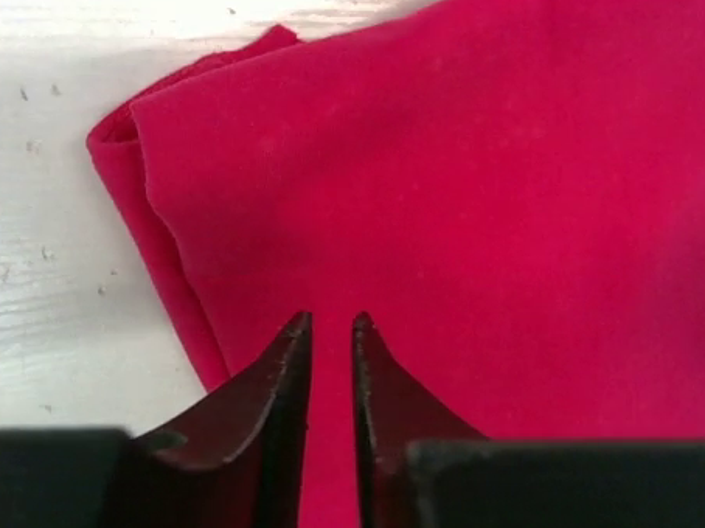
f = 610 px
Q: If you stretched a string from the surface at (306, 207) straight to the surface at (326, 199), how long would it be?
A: About 0.6 centimeters.
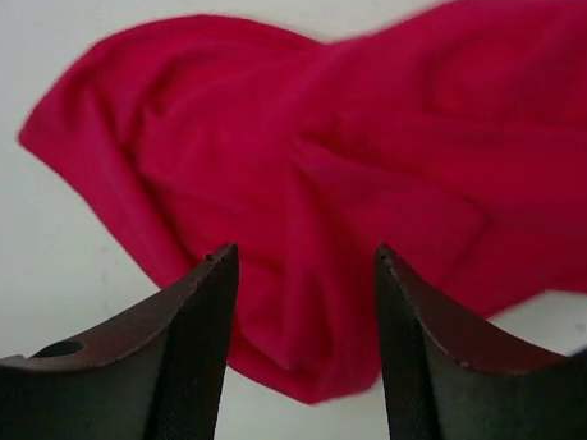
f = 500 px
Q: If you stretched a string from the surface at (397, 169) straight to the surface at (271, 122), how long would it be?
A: About 8.1 centimeters.
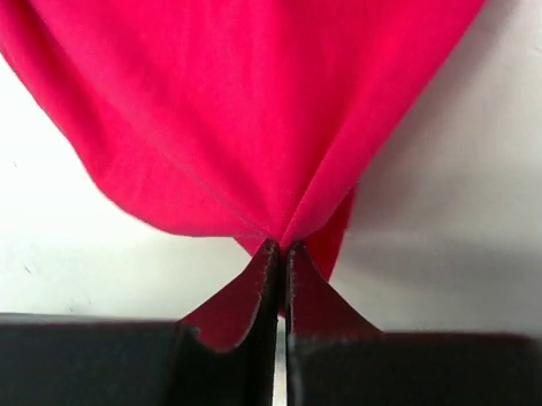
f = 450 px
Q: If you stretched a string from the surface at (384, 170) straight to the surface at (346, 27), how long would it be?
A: About 6.0 centimeters.
